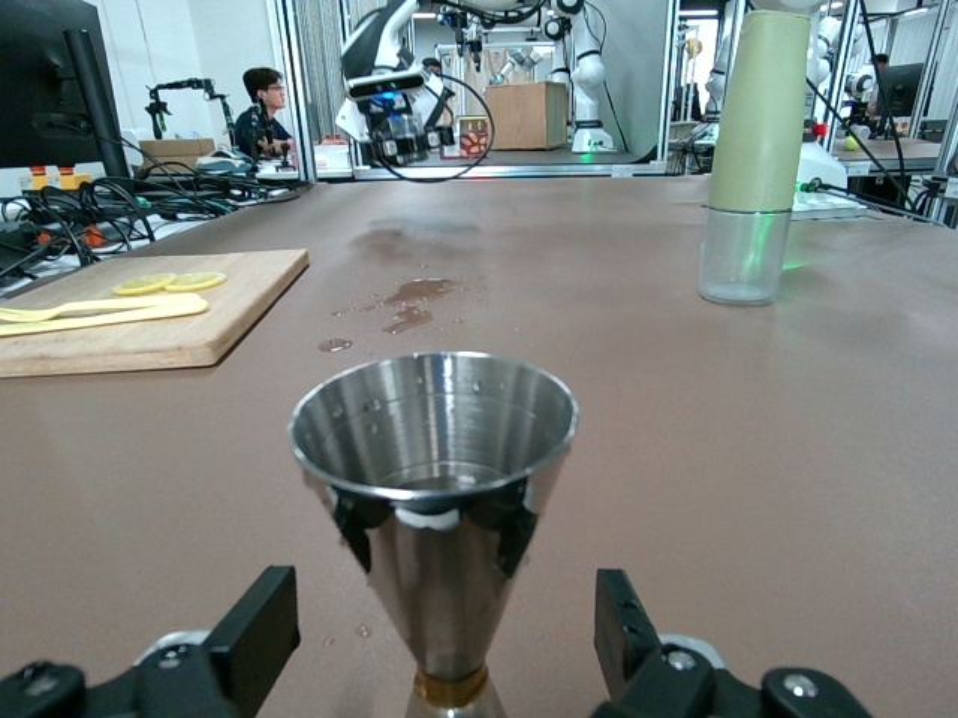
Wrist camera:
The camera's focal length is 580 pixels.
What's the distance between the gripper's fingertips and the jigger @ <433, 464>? About 6.7 cm
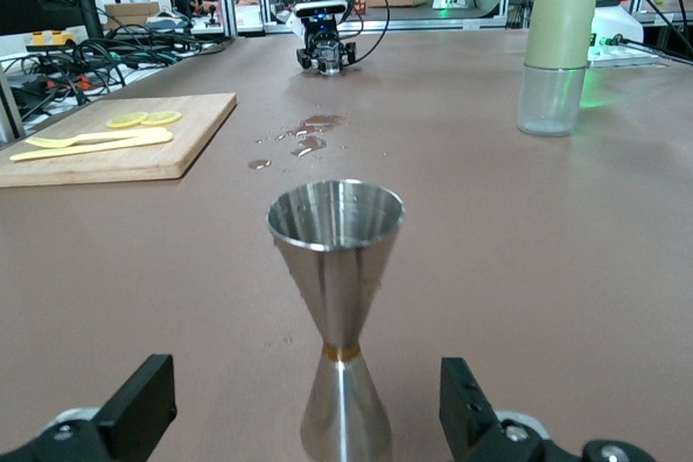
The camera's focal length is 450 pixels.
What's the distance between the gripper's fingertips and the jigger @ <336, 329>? About 1.6 cm
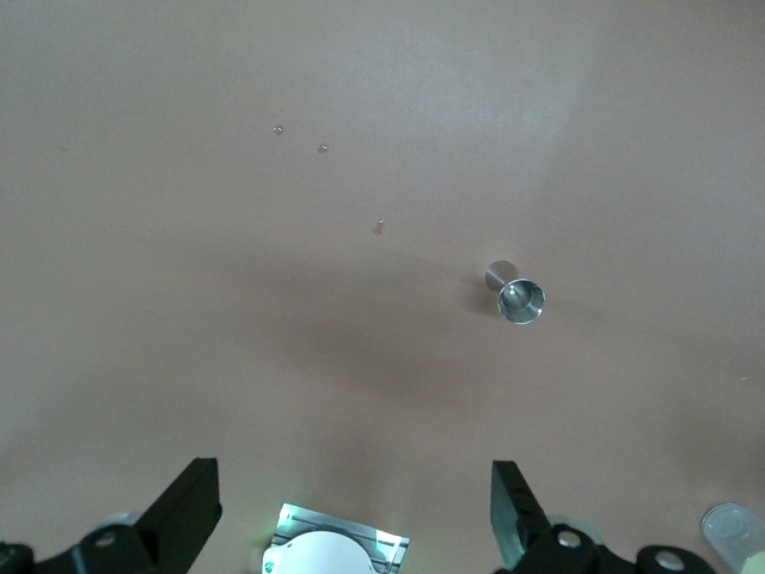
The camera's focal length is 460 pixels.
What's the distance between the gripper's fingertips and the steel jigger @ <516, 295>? About 37.0 cm
